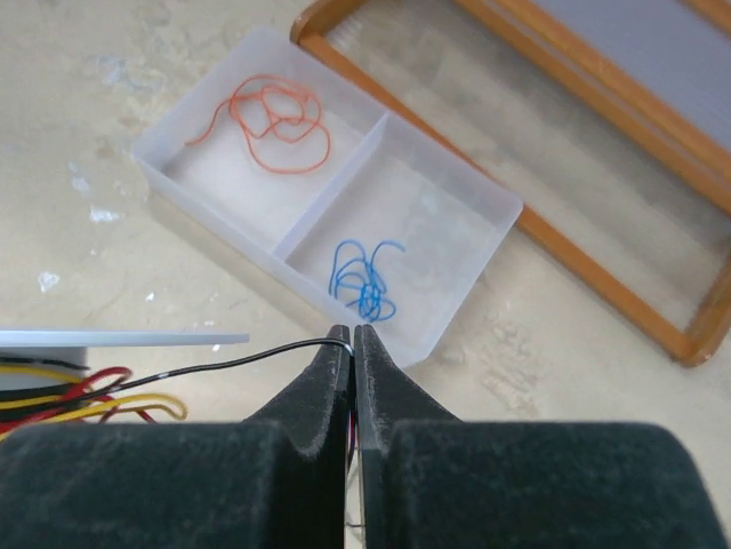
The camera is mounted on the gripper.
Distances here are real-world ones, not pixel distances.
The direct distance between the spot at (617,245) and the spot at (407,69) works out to twenty-eight centimetres.
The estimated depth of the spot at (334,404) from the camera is nine centimetres.
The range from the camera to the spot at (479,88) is fifty-three centimetres.
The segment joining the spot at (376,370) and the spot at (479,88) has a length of forty-nine centimetres.
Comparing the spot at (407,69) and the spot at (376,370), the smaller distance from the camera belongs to the spot at (376,370).
